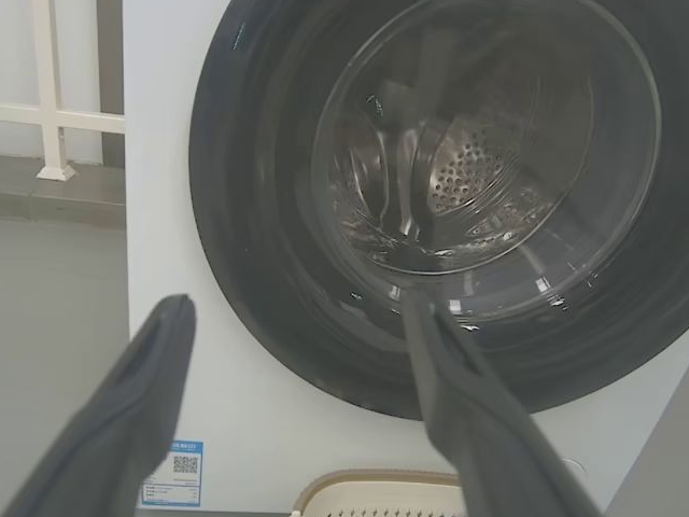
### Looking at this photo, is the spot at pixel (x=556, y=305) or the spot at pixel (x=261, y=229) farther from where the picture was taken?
The spot at pixel (x=556, y=305)

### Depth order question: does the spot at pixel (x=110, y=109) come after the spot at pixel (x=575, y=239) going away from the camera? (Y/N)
Y

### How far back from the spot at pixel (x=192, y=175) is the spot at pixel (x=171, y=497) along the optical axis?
0.207 meters

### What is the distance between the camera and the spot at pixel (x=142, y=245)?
0.432 meters

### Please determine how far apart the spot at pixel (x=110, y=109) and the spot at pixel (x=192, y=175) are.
0.922 meters

